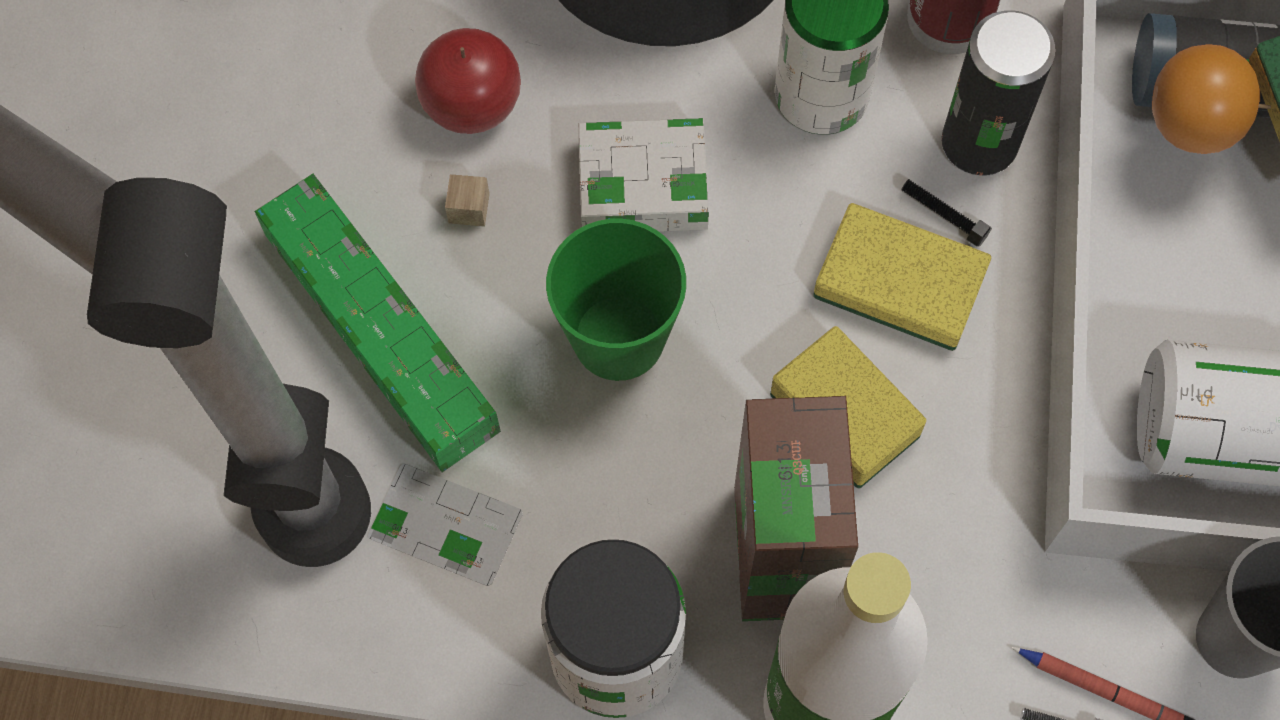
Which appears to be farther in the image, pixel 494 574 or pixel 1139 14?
pixel 1139 14

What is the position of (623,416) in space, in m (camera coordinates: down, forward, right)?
(0.037, 1.240, -0.011)

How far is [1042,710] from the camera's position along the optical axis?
3.837 feet

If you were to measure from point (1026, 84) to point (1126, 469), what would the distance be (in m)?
0.255

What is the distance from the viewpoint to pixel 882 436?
1198mm

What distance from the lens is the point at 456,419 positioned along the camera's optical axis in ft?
3.930

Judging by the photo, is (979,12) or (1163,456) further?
(979,12)

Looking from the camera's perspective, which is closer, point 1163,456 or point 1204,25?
point 1163,456

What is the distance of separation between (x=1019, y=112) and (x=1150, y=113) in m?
0.148

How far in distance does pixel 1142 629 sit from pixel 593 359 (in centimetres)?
38.1

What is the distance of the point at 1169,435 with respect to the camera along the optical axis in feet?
3.787

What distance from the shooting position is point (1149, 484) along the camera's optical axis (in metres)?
1.217

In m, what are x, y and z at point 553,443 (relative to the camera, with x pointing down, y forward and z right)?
(0.054, 1.233, -0.056)

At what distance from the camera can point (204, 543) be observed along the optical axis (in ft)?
3.974

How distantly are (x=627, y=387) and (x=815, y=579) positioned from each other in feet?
0.916

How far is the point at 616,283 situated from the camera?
125.0cm

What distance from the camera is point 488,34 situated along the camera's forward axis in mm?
1279
